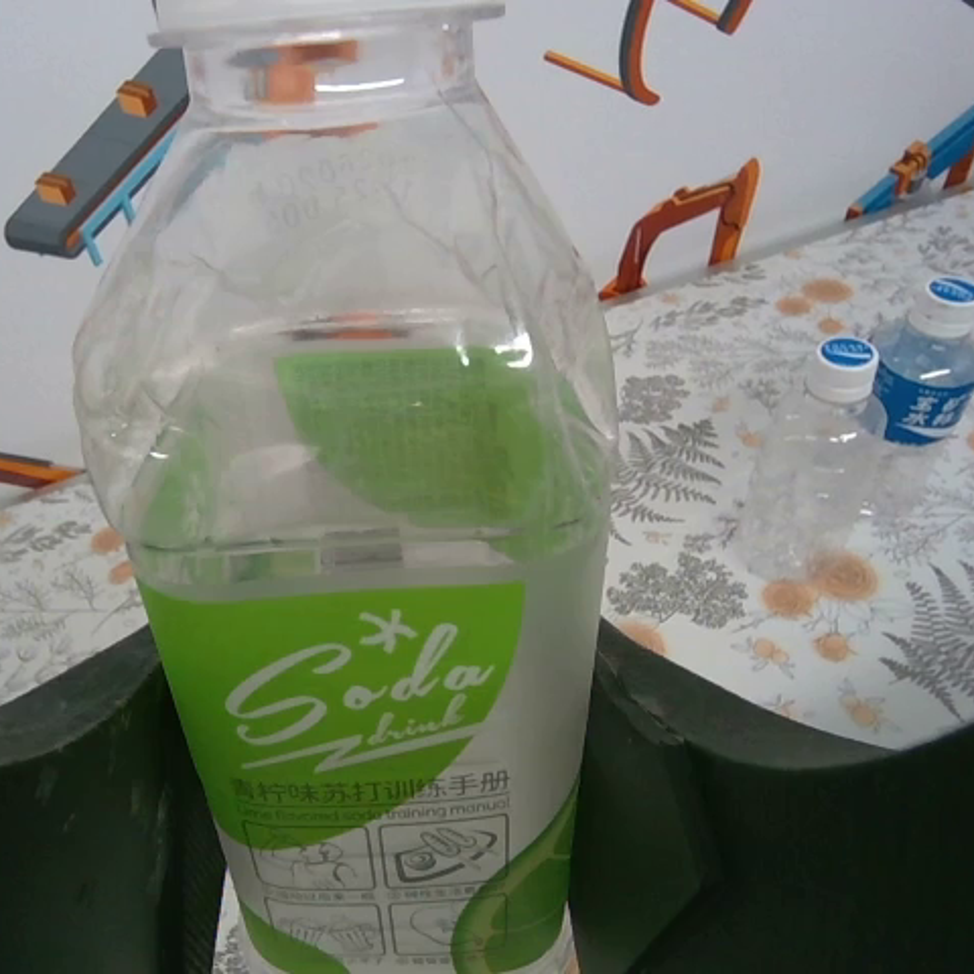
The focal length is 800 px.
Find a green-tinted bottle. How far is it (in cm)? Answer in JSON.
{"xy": [354, 467], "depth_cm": 7.4}
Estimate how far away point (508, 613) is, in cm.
7.9
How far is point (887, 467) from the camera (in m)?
0.506
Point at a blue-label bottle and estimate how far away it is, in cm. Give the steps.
Pixel: (924, 374)
Edges: (917, 444), (941, 279)
Size in pixels = √((941 - 917)² + (444 - 279)²) = 167 px
Real size ≈ 9.6 cm
Distance = focal length · real size / size in pixels = 800 · 9.6 / 167 = 46.0 cm
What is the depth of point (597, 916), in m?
0.098
